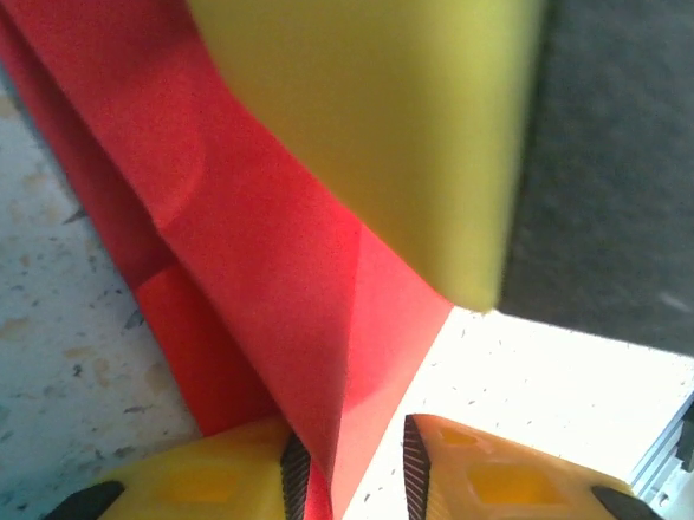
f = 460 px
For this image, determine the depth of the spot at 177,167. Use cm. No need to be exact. about 6 centimeters
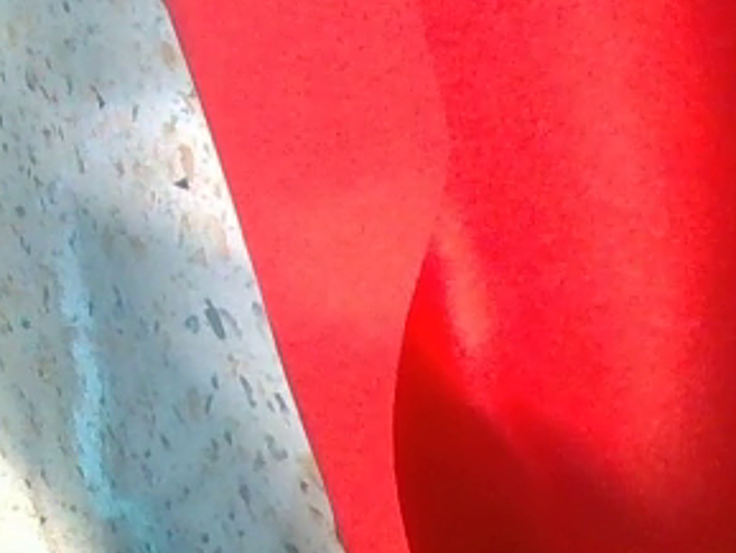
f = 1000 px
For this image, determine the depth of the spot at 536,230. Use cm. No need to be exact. about 7 centimeters
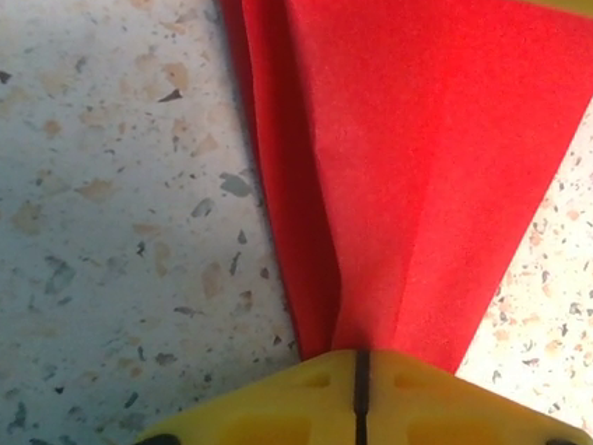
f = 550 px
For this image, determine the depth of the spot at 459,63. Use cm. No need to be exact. about 9 centimeters
